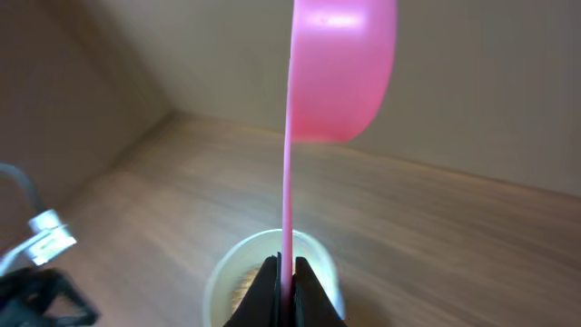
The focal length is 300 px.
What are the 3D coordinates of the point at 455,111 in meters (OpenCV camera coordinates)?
(0.246, -0.076, 0.428)

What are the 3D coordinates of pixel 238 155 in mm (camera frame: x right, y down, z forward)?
(-123, -18, 740)

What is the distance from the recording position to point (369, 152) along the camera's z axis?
23.74 inches

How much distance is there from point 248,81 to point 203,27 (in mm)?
143

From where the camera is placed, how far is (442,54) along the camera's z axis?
381mm

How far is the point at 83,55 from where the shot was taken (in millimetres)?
806

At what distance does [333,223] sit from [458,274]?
198mm

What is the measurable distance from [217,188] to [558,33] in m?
0.611

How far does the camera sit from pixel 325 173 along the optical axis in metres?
0.604

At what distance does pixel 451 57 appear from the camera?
14.85 inches

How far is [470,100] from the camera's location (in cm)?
40.4

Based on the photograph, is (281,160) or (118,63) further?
(118,63)

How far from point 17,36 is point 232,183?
0.625 m

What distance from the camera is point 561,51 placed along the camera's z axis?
0.309 m

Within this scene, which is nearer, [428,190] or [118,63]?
[428,190]

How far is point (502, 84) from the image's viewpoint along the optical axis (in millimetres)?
365

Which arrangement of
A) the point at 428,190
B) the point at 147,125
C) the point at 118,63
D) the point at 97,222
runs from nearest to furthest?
the point at 428,190
the point at 97,222
the point at 118,63
the point at 147,125
